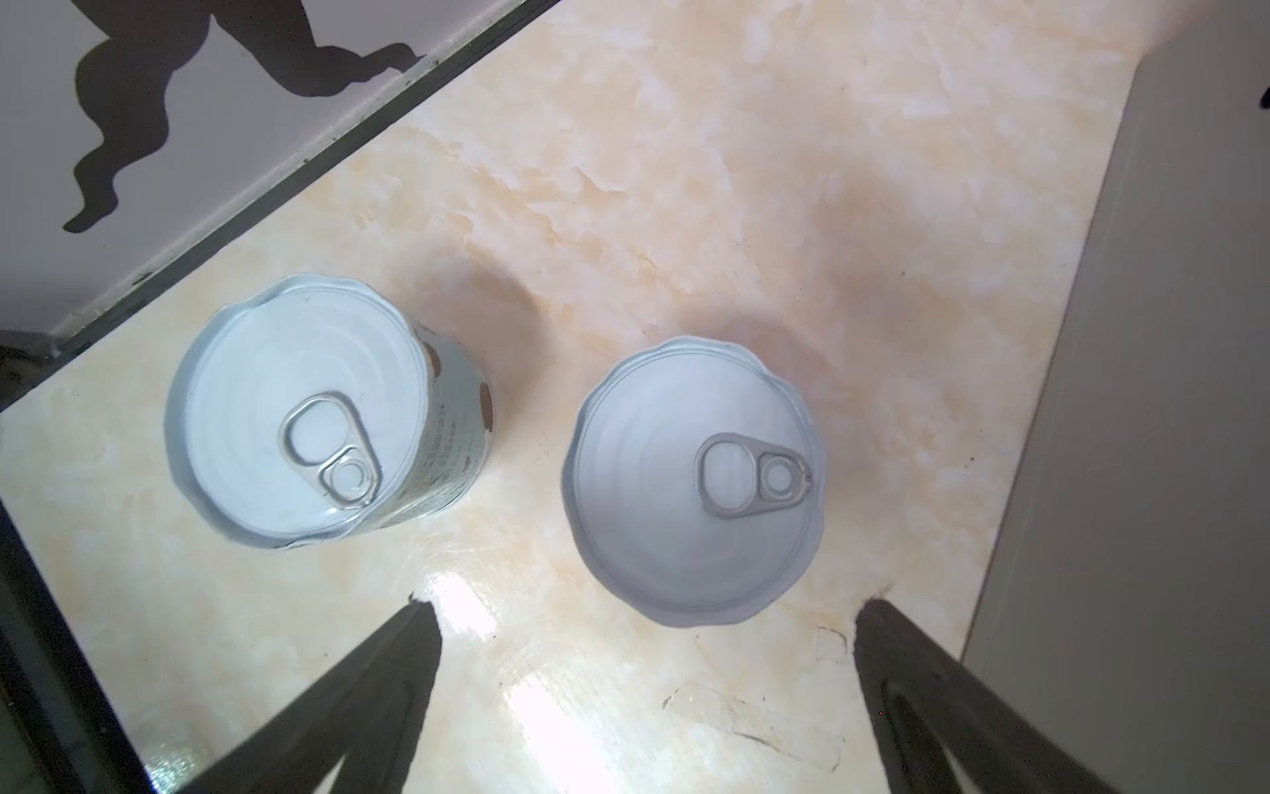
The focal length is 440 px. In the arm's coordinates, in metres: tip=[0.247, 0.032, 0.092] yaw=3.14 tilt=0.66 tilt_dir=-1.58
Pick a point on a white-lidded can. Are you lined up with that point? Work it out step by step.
White-lidded can: pixel (328, 420)
Where the gripper would land, going straight down: (637, 598)
Gap right in the picture ~ -0.088 m
Gap up in the picture ~ 0.045 m
Picture right, in the arm's axes = (cos(yaw), sin(yaw)) = (cos(3.14), sin(3.14)) = (-1.000, 0.002)
Picture up, in the arm's axes = (-sin(yaw), cos(yaw)) = (-0.002, -1.000)
Move = gap right * picture right + gap up * picture up = -0.088 * (-1.000, 0.002) + 0.045 * (-0.002, -1.000) = (0.088, -0.045) m
Goal = tip + move = (0.247, 0.032) + (0.088, -0.045) = (0.335, -0.013) m
Length of the move = sqrt(0.088**2 + (-0.045)**2) = 0.099 m
Lined up (within 0.02 m)? 0.099 >= 0.02, so no
